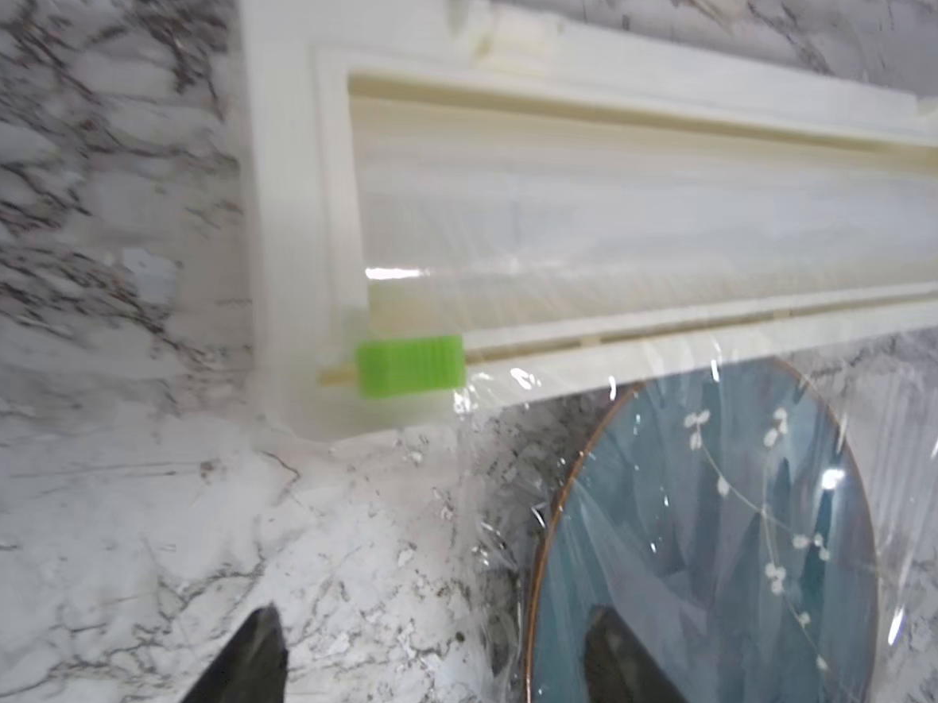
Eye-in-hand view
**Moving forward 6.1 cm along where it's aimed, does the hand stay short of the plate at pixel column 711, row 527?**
yes

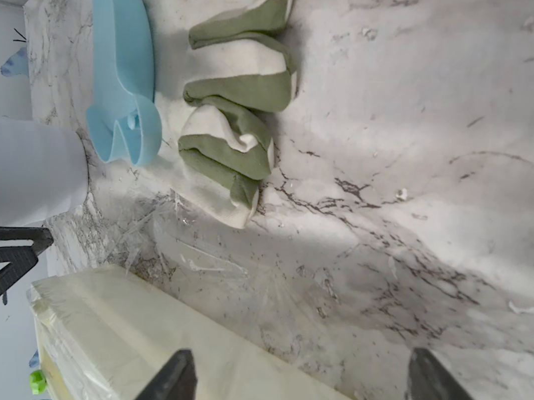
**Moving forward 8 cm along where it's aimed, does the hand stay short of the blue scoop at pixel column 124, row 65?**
yes

